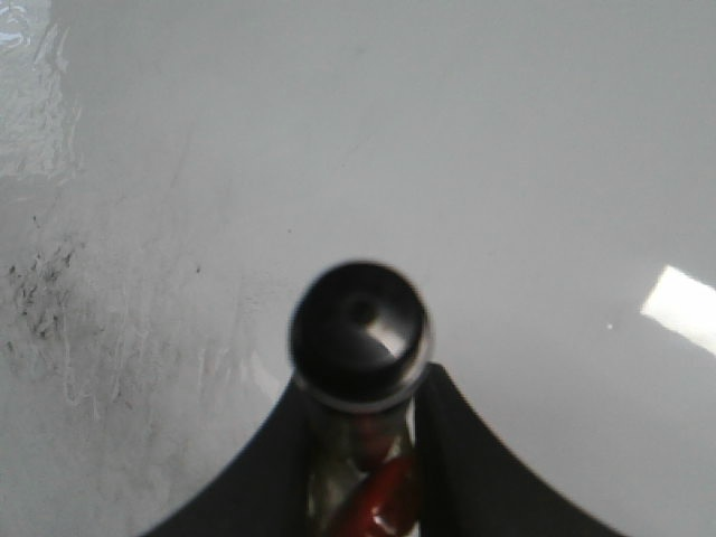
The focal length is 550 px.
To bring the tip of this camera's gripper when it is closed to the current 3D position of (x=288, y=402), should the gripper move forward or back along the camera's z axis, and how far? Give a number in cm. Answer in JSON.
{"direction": "back", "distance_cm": 1.9}

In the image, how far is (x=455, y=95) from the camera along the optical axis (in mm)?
231

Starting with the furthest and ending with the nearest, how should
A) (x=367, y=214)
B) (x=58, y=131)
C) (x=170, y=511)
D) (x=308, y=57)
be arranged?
(x=58, y=131), (x=308, y=57), (x=367, y=214), (x=170, y=511)

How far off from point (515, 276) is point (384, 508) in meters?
0.115

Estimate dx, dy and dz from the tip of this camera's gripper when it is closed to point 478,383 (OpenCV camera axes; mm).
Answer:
(37, 9, 61)

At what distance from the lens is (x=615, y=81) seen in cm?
21.0

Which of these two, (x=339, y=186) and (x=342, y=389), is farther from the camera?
(x=339, y=186)

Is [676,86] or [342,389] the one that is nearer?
[342,389]

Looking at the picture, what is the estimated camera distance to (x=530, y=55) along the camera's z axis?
0.228 meters

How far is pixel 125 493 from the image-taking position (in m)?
0.199

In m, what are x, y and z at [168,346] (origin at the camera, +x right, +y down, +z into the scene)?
(-0.078, 0.036, 0.221)

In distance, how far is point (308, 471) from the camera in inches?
4.16

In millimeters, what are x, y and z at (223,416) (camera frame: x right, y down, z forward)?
(-51, 58, 201)

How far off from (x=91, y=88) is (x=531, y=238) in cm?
26.0

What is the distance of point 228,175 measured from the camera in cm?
25.3

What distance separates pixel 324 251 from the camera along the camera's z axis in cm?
21.9

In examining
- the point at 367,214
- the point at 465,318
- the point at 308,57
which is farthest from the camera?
the point at 308,57

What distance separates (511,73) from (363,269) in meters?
0.184

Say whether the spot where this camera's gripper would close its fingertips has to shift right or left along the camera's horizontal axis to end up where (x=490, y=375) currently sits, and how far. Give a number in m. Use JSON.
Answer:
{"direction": "right", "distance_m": 0.041}

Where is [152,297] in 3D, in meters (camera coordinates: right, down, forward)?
(-0.089, 0.017, 0.235)

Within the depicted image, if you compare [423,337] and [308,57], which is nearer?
[423,337]

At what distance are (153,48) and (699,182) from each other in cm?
27.9

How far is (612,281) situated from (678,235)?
0.085ft

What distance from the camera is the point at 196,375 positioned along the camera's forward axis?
212mm

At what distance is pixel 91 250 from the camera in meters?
0.257

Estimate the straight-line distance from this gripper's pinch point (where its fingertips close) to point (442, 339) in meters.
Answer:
0.076

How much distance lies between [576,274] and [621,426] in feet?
0.162
